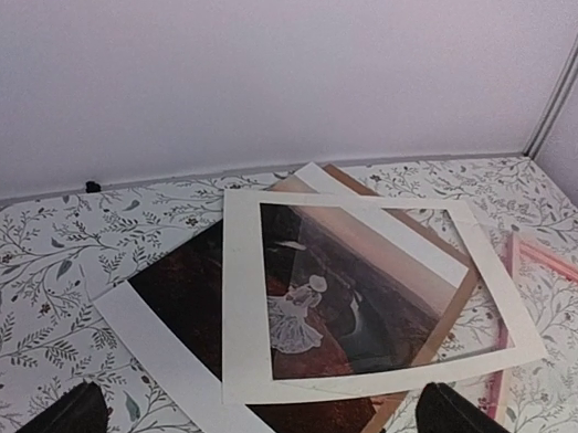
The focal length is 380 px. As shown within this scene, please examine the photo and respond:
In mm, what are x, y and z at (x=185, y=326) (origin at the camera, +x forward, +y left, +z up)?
(379, 110, -118)

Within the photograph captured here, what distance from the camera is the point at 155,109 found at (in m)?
0.483

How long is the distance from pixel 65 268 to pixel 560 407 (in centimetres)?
65.6

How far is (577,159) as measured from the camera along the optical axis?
0.716m

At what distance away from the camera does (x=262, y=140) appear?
1.906ft

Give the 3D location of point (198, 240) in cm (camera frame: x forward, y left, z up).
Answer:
(46.7, 11.4, -3.0)

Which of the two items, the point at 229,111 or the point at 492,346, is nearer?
the point at 492,346

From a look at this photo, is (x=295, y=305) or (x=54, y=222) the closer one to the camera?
(x=295, y=305)

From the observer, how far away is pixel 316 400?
0.343 metres

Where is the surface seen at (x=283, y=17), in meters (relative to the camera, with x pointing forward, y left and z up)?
(0.449, 0.004, 0.262)

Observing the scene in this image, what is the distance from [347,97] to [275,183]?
180mm

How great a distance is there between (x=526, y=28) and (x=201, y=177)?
673mm

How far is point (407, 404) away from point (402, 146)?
0.480m

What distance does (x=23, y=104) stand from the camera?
399 mm

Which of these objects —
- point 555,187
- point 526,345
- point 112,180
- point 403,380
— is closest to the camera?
point 403,380

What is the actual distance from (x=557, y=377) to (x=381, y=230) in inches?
13.20

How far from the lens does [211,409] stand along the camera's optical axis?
32.0cm

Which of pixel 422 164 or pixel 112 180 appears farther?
pixel 422 164

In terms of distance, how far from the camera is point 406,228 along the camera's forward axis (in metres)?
0.544

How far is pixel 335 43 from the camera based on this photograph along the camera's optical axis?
0.501 m

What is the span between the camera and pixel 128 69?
0.428 metres

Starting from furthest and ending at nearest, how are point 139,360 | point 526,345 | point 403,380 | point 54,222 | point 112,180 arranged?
point 112,180 > point 54,222 > point 526,345 > point 403,380 > point 139,360

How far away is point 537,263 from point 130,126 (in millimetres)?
675
